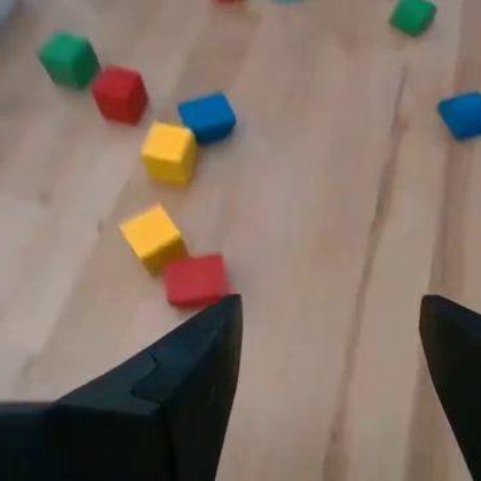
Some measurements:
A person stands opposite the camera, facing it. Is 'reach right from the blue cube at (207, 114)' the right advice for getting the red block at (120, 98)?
Yes
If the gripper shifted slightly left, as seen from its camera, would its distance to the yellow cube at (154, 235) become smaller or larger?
Smaller
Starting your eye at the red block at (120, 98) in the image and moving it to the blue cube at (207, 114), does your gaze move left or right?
Right
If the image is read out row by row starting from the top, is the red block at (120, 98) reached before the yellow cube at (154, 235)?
Yes
